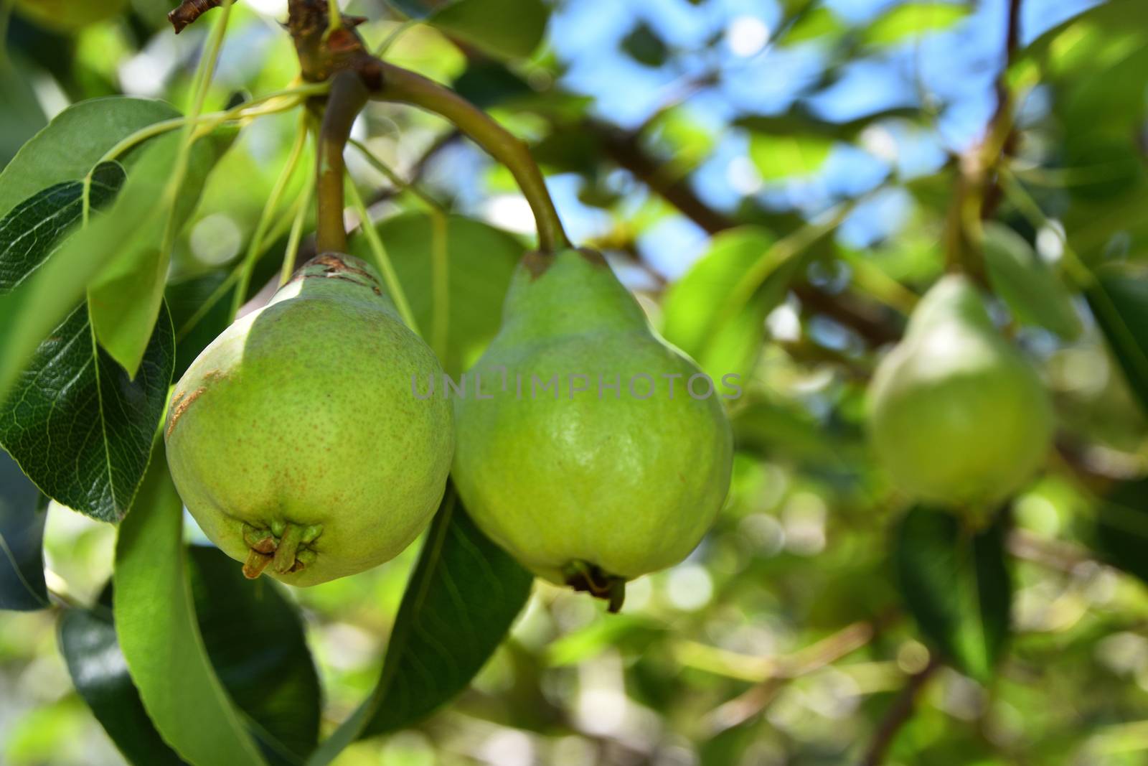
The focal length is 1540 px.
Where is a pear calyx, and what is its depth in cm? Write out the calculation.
Position in the image: (279, 548)
Edges: (247, 556), (321, 533)
Size in the image = √((321 - 247)² + (556 - 533)²) = 77 px
Actual size ≈ 1.6 cm
Depth = focal length · actual size / size in the image = 1540 · 1.6 / 77 = 32.0 cm
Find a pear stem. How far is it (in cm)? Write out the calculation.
Position in the image: (485, 139)
Edges: (382, 61), (567, 240)
Size in the image = √((567 - 382)² + (240 - 61)²) = 257 px
Actual size ≈ 6.2 cm
Depth = focal length · actual size / size in the image = 1540 · 6.2 / 257 = 37.2 cm
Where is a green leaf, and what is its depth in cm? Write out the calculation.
Position in the image: (145, 250)
Edges: (110, 354), (181, 138)
Size in the image = √((181 - 110)² + (354 - 138)²) = 227 px
Actual size ≈ 4.7 cm
Depth = focal length · actual size / size in the image = 1540 · 4.7 / 227 = 31.9 cm
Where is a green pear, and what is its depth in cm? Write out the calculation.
Position in the image: (588, 433)
Edges: (539, 258), (619, 605)
Size in the image = √((619 - 539)² + (605 - 258)²) = 356 px
Actual size ≈ 7.9 cm
Depth = focal length · actual size / size in the image = 1540 · 7.9 / 356 = 34.2 cm
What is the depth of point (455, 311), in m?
0.46
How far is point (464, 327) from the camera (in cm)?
45.9
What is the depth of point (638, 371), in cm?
34.0
